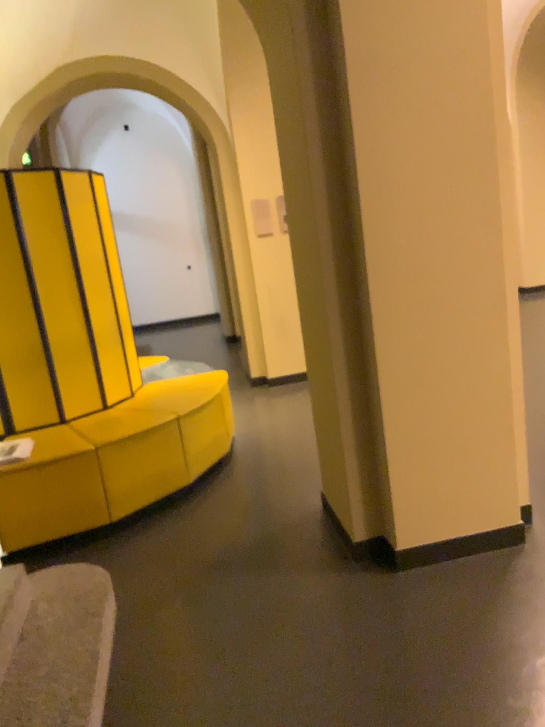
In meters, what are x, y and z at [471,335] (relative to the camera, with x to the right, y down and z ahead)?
(0.77, -0.08, 2.37)

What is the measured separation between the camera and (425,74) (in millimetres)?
2154

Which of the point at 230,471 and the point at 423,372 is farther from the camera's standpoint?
the point at 230,471

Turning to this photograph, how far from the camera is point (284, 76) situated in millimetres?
2408

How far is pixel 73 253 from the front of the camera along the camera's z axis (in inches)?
141

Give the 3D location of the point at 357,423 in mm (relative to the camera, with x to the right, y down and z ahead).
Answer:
(354, 277, 2500)

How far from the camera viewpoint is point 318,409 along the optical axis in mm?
2887

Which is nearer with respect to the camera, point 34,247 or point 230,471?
point 34,247

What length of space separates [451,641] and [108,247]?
9.69 ft

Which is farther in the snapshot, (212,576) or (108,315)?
(108,315)

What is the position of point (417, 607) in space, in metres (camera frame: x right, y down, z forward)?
(0.53, 0.92, 2.23)

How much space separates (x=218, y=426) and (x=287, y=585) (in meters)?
1.44

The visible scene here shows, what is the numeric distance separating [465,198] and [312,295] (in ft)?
2.28

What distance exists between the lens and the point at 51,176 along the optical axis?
3.41 metres

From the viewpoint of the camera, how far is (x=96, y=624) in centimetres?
215

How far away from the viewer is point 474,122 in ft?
7.28

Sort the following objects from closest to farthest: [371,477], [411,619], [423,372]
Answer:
[411,619], [423,372], [371,477]

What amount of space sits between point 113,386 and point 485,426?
2324 millimetres

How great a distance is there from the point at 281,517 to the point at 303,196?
1.60 metres

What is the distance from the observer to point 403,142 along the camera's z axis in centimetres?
218

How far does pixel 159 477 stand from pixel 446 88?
92.9 inches

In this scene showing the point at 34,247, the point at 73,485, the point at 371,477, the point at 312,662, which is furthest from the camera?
the point at 34,247

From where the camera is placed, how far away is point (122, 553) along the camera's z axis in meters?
2.89
